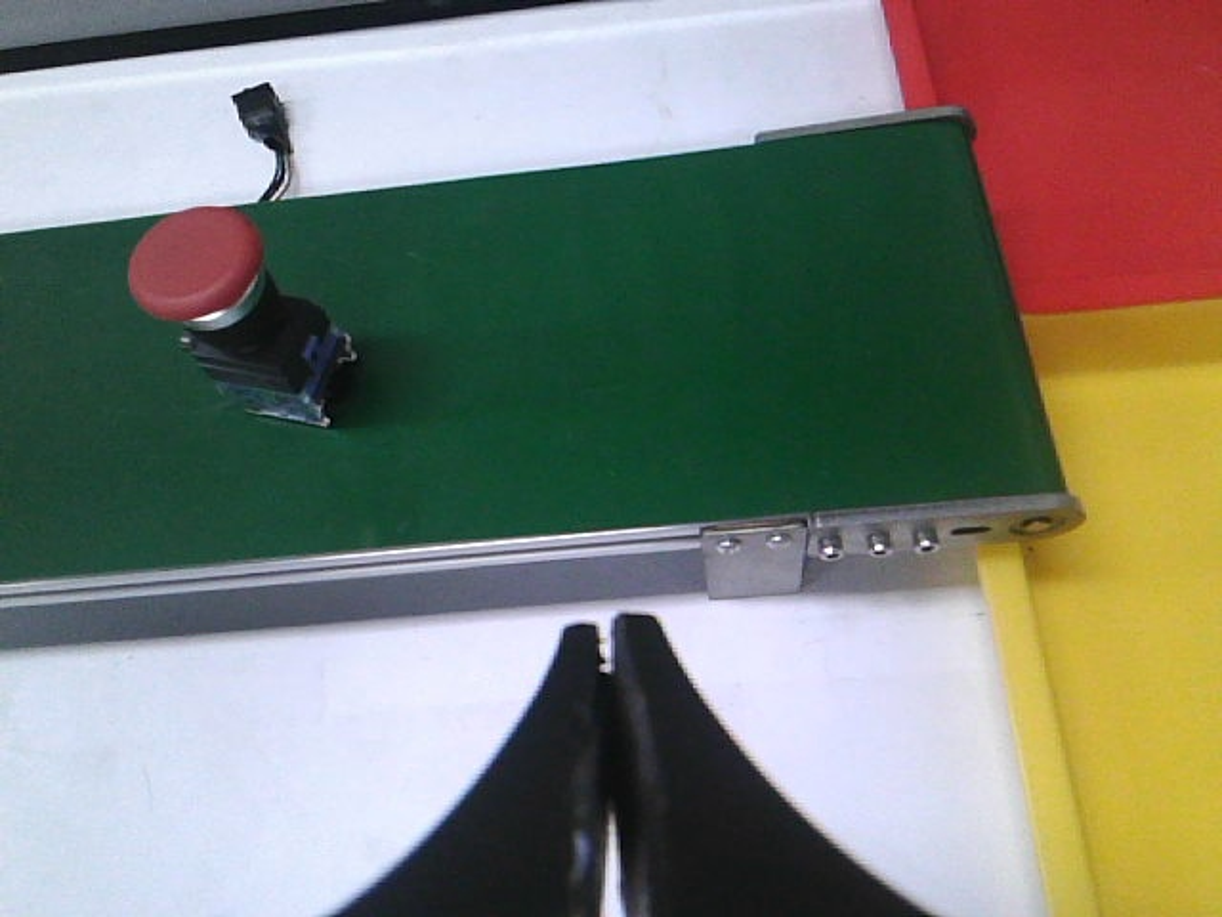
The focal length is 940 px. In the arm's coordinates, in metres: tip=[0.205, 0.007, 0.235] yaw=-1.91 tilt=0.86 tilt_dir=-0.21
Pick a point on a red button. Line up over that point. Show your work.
Red button: pixel (193, 266)
Spot straight below the gripper: (731, 852)
Gap right in the picture ~ -0.126 m
Gap up in the picture ~ 0.139 m
Picture right, in the arm's axes = (cos(yaw), sin(yaw)) = (cos(-1.91), sin(-1.91)) = (-0.333, -0.943)
Picture up, in the arm's axes = (-sin(yaw), cos(yaw)) = (0.943, -0.333)
Move = gap right * picture right + gap up * picture up = -0.126 * (-0.333, -0.943) + 0.139 * (0.943, -0.333) = (0.173, 0.073) m
Target = tip + move = (0.205, 0.007) + (0.173, 0.073) = (0.378, 0.080) m
Distance to move = sqrt(0.173**2 + 0.073**2) = 0.188 m
Lined up already (within 0.02 m)? 0.188 >= 0.02, so no
